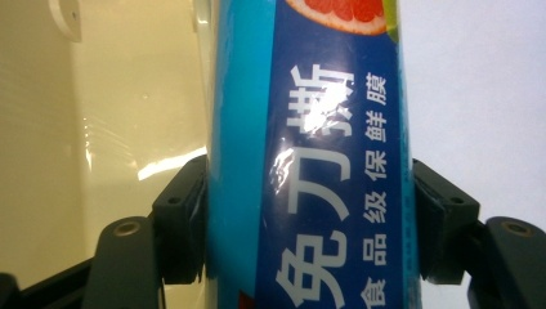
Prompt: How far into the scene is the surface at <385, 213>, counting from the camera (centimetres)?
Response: 6.3 cm

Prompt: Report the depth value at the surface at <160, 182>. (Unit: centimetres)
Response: 29.3 cm

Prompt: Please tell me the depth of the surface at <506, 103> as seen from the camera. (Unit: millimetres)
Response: 364 mm

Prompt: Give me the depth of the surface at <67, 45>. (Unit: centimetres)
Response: 29.5 cm

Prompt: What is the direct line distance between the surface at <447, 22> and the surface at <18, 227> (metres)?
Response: 0.506 m

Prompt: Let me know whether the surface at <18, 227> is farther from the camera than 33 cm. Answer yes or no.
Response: No

